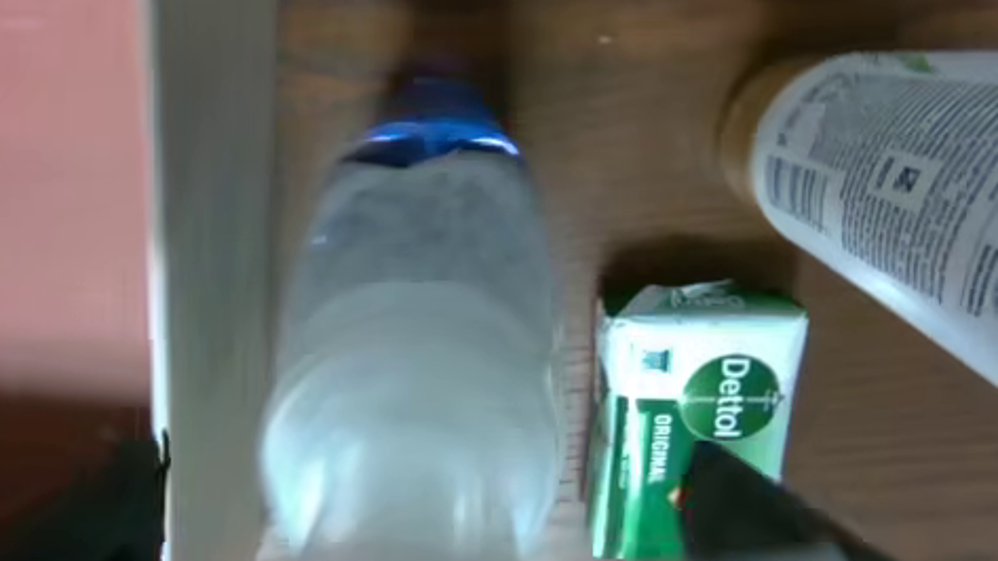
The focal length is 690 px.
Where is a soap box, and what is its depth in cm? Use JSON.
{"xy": [703, 340], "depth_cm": 18.8}
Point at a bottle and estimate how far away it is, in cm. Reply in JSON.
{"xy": [910, 159], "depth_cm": 11.7}
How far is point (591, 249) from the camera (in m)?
0.210
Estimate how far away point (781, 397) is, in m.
0.193
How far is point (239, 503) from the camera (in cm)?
18.7
